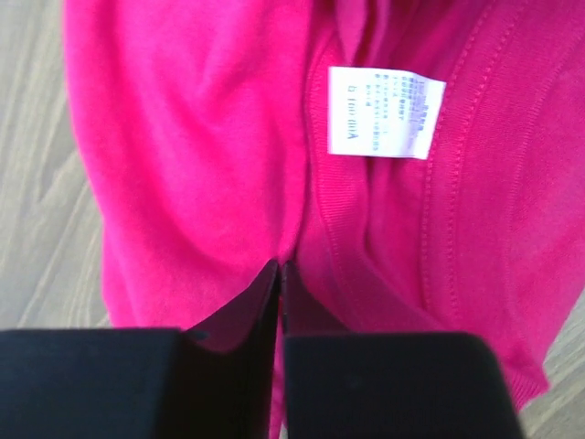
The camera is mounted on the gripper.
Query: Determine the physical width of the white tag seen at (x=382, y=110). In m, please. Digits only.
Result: 0.036
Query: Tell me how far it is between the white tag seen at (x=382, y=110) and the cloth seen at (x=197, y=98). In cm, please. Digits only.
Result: 7.0
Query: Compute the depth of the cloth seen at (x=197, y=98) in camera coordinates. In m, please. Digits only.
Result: 0.137
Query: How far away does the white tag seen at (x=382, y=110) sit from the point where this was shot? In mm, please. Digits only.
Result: 115
